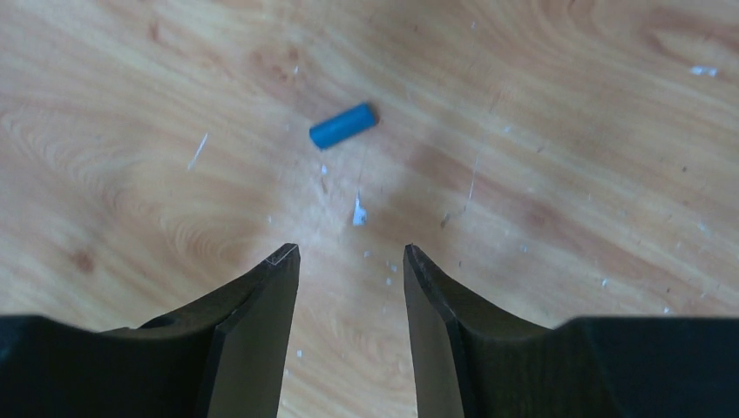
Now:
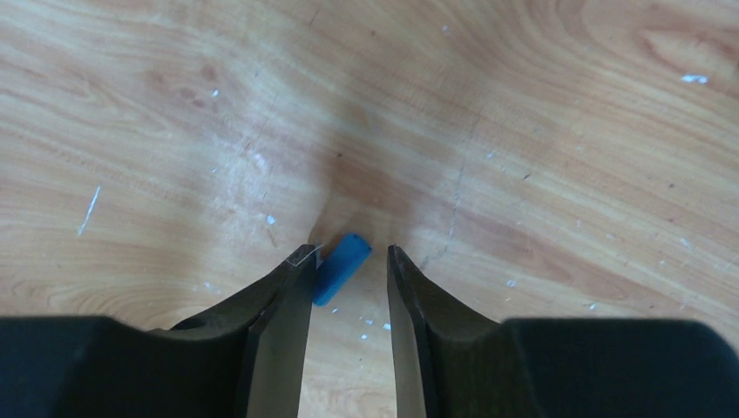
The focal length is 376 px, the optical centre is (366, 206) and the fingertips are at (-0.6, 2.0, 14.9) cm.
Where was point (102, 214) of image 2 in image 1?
[206, 155]
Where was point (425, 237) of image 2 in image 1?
[448, 195]
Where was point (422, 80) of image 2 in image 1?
[452, 65]
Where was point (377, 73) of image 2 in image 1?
[417, 59]
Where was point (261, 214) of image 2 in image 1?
[317, 164]
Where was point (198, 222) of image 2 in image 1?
[270, 166]
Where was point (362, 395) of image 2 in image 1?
[382, 338]
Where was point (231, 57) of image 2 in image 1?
[310, 44]
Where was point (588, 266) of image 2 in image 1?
[600, 240]
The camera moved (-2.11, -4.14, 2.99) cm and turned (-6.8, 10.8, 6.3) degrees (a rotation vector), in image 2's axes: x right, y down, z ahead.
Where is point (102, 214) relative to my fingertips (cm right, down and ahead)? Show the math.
Match in image 1: (206, 155)
Lens distortion: small
Without the rotation = (206, 155) rotated by (6.8, -10.8, -6.3) degrees = (101, 125)
Shift in y = 125 - 214 = -89 px
Pixels from centre = 125 - 206 = -81 px
Depth = (focal length * move down - pixels from centre * move ahead) / shift = (376 * (-4.14) - (-81) * 2.99) / (-89) = (-1556.64 - (-242.19)) / (-89) = -1314.45 / (-89) = 14.8 cm
Right of the camera = (x - centre x) * depth / focal length = (102 - 366) * 14.8 / 376 = -10.4 cm
Down from the camera = (y - centre y) * depth / focal length = (214 - 206) * 14.8 / 376 = 0.3 cm
Offset = (right, down, depth) - fingertips = (-10.4, 0.3, 14.8) - (-0.6, 2.0, 14.9) = (-9.8, -1.7, -0.1) cm
Between the fingers? no
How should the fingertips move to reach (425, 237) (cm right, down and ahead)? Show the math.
Match in image 1: (448, 195)
Lens distortion: small
Without the rotation = (448, 195) rotated by (6.8, -10.8, -6.3) degrees = (372, 146)
Shift in y = 146 - 237 = -91 px
Pixels from centre = 146 - 206 = -60 px
Depth = (focal length * move down - pixels from centre * move ahead) / shift = (376 * (-4.14) - (-60) * 2.99) / (-91) = (-1556.64 - (-179.4)) / (-91) = -1377.24 / (-91) = 15.1 cm
Right of the camera = (x - centre x) * depth / focal length = (425 - 366) * 15.1 / 376 = 2.4 cm
Down from the camera = (y - centre y) * depth / focal length = (237 - 206) * 15.1 / 376 = 1.2 cm
Offset = (right, down, depth) - fingertips = (2.4, 1.2, 15.1) - (-0.6, 2.0, 14.9) = (3.0, -0.8, 0.2) cm
Between the fingers? maybe
